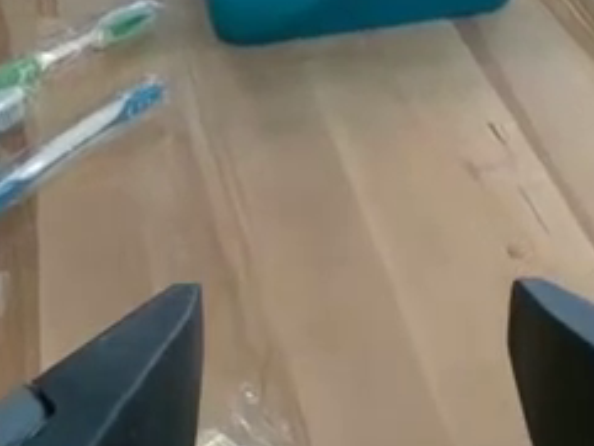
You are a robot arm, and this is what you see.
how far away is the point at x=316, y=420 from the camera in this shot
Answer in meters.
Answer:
The camera is 0.279 meters from the point at x=316, y=420.
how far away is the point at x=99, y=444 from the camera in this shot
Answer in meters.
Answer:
The camera is 0.066 meters from the point at x=99, y=444.
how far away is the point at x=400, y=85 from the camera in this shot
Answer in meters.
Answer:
The camera is 0.398 meters from the point at x=400, y=85.
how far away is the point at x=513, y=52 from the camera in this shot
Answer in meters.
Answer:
The camera is 0.417 meters from the point at x=513, y=52.
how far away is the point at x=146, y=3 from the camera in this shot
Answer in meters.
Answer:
The camera is 0.425 meters from the point at x=146, y=3.
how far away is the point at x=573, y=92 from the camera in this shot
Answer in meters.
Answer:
The camera is 0.398 meters from the point at x=573, y=92.
